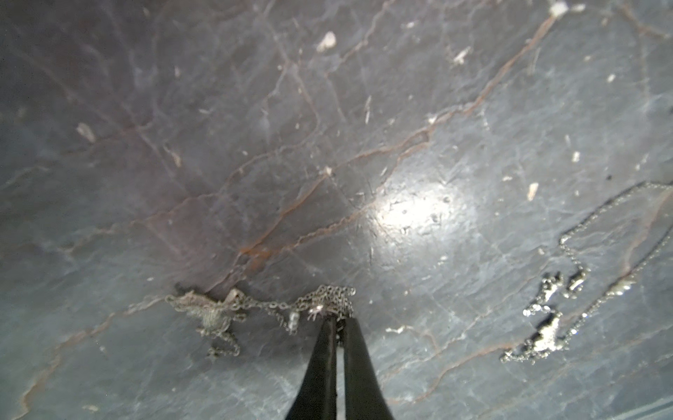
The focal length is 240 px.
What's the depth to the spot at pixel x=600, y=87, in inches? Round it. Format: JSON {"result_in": 3}
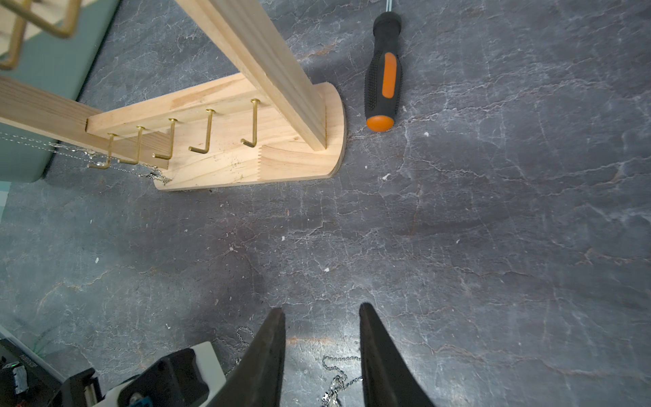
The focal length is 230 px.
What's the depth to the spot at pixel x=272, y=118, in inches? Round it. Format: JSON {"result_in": 10}
